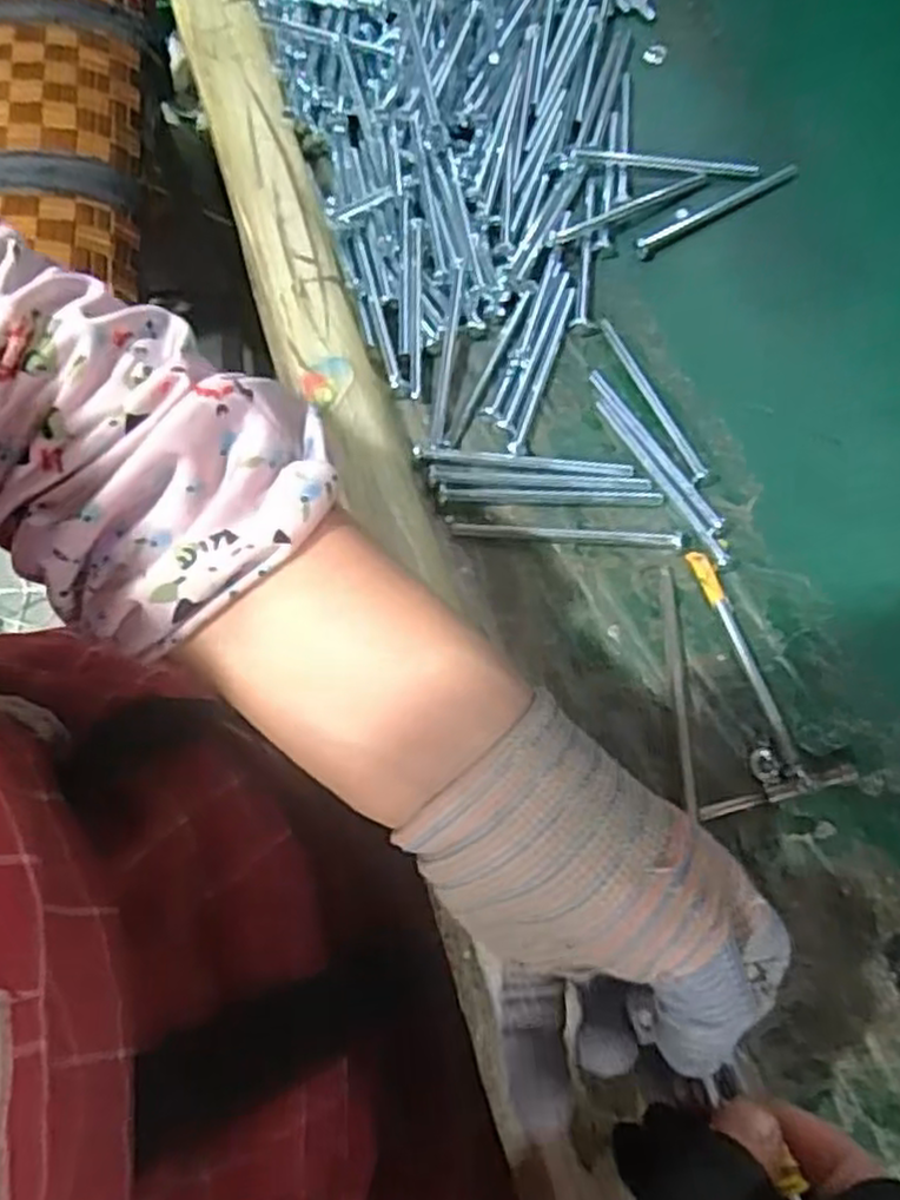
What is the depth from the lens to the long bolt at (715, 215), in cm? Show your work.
Opposite edges: (637, 253), (795, 167)
Actual size across the line of sight: about 9.4 cm
Size in pixels = sqrt((795 - 637)^2 + (253 - 167)^2) = 180 px
Focal length: about 870 px
Depth = focal length * actual size / size in pixels = 870 * 9.4 / 180 = 45.4 cm
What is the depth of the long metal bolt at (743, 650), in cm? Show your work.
Opposite edges: (691, 549), (799, 772)
Actual size across the line of sight: about 10.3 cm
Size in pixels = sqrt((799 - 691)^2 + (772 - 549)^2) = 248 px
Depth = focal length * actual size / size in pixels = 870 * 10.3 / 248 = 36.1 cm
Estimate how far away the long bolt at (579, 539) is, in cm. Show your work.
Opposite edges: (448, 530), (682, 542)
Actual size across the line of sight: about 10.5 cm
Size in pixels = sqrt((682 - 448)^2 + (542 - 530)^2) = 234 px
Depth = focal length * actual size / size in pixels = 870 * 10.5 / 234 = 39.0 cm
